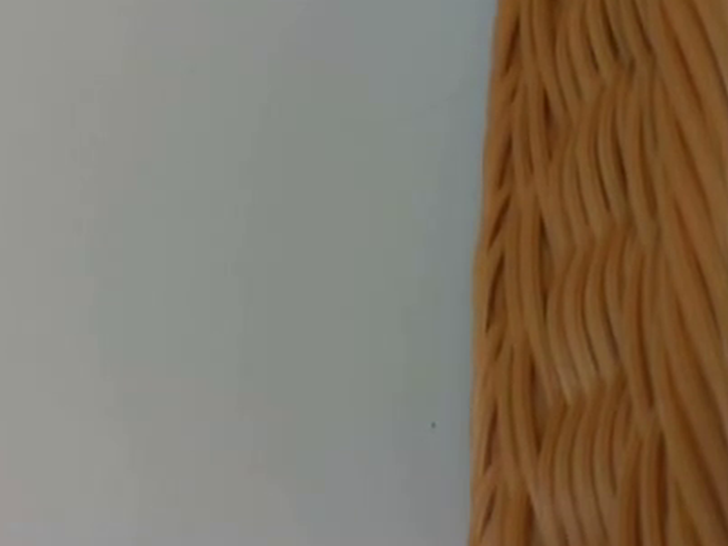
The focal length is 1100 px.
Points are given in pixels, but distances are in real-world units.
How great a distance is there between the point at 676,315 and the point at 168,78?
18.8 cm

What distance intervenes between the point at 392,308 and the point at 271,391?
47 millimetres

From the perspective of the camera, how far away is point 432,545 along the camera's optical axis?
30.1 centimetres

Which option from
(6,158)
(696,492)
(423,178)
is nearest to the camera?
(696,492)

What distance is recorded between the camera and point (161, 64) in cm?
28.6

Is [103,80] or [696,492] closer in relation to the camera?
[696,492]

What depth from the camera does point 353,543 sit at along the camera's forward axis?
287 millimetres

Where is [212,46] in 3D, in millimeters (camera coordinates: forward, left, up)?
(297, 40, 60)

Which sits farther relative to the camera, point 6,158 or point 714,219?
point 6,158

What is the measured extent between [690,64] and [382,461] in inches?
7.13

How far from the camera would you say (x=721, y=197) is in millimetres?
128

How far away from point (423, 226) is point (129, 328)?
9.9 centimetres

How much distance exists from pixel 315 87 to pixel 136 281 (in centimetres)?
8.2

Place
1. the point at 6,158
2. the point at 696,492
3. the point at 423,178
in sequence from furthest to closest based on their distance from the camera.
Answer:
the point at 423,178
the point at 6,158
the point at 696,492

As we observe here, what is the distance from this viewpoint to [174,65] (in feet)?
0.945

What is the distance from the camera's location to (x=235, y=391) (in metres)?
0.277

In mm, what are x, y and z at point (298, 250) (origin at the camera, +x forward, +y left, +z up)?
(298, 17, 6)

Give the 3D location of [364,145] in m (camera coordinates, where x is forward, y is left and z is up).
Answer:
(0.319, 0.000, 0.036)

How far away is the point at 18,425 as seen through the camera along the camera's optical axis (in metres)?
0.243

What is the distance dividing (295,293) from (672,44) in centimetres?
16.5

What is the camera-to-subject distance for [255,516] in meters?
0.273

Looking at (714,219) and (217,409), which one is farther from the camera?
(217,409)

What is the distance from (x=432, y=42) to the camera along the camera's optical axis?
0.345 metres
